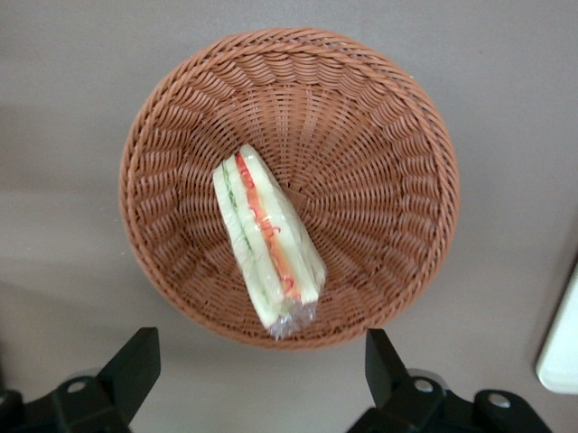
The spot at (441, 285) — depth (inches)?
15.3 inches

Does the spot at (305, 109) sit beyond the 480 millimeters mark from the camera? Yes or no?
no

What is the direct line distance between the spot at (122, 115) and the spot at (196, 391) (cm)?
34.6 centimeters

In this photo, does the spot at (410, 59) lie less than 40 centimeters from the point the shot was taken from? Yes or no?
yes

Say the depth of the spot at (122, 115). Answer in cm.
32.9 centimeters

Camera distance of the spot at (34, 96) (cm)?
32.4 centimeters

